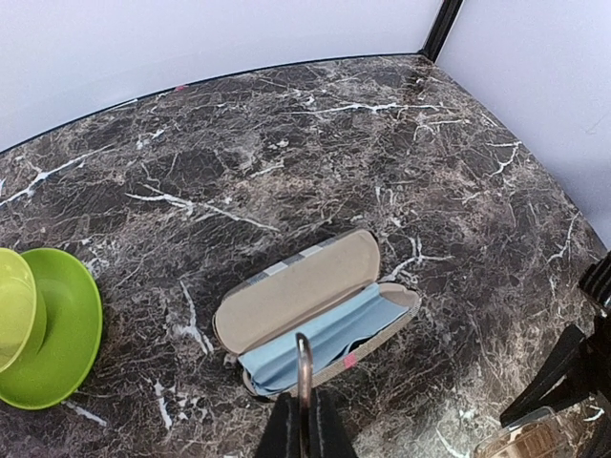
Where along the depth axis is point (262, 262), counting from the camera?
30.2 centimetres
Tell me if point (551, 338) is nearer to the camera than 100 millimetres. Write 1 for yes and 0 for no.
0
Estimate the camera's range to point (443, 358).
27.4 centimetres
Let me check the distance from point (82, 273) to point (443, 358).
34.2 centimetres
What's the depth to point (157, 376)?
23.1 centimetres
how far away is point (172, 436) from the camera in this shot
20.7 centimetres
